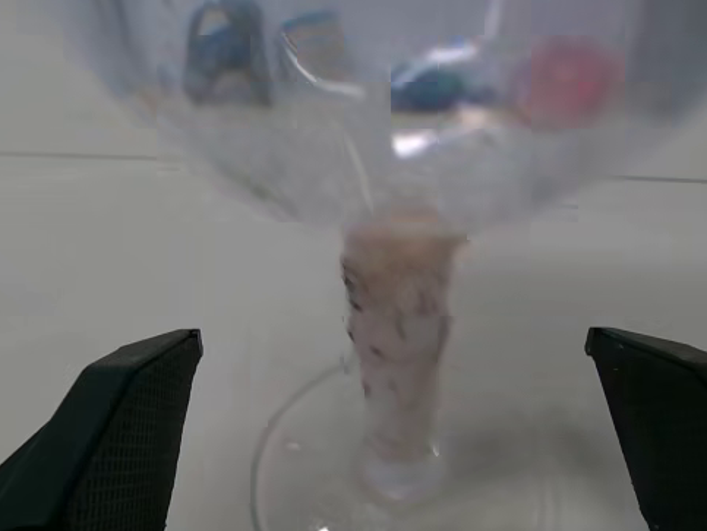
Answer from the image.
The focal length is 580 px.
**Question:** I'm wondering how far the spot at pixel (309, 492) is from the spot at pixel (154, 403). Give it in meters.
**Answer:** About 0.069 meters apart.

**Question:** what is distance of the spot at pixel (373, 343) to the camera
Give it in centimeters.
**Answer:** It's 11.0 centimeters away.

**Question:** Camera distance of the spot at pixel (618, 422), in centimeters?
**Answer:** It's roughly 9.3 centimeters from the lens.

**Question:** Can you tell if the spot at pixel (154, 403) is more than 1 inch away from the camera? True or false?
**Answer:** true

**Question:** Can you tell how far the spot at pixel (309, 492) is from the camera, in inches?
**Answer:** The spot at pixel (309, 492) sits about 5.3 inches away.

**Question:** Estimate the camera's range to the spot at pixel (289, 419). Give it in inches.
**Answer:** Looks like 5.8 inches.

